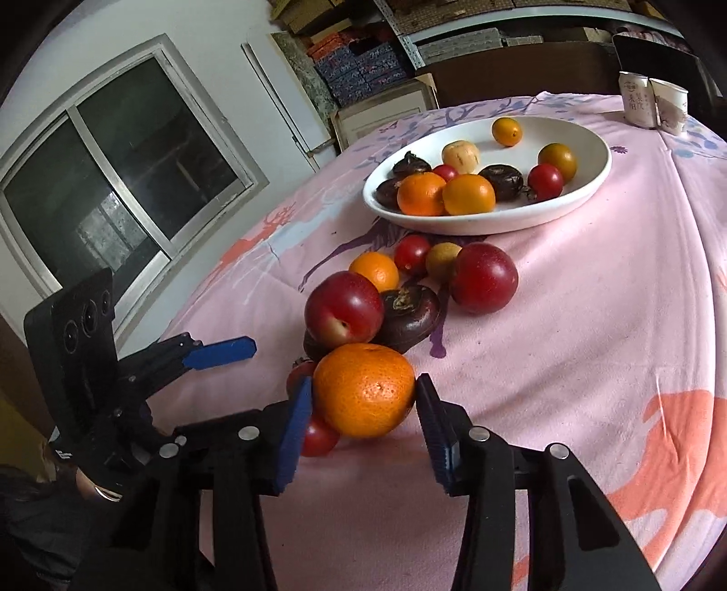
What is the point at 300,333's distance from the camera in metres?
0.22

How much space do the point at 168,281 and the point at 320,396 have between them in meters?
1.24

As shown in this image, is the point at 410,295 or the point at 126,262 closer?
the point at 410,295

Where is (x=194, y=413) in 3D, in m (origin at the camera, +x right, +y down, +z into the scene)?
(-0.151, 0.091, 0.201)

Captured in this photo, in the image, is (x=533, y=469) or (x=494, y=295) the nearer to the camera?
(x=533, y=469)

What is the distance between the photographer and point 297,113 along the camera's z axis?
125.3 cm

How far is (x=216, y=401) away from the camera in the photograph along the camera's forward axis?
0.20 metres

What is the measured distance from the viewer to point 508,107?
0.39m

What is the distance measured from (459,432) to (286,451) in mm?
54

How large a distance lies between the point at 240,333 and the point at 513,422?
0.830 ft

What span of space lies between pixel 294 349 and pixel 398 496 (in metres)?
0.14

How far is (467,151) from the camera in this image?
235 millimetres

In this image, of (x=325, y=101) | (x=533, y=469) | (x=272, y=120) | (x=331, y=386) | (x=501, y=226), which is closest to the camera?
(x=533, y=469)

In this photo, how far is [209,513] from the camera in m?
0.12

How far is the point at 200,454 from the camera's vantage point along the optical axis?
68mm

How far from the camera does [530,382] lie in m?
0.11

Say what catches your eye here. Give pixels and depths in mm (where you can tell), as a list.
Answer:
- orange tangerine [366,391]: 110 mm
- window [113,182]

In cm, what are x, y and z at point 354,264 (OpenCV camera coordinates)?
(-0.8, -3.1, 19.2)
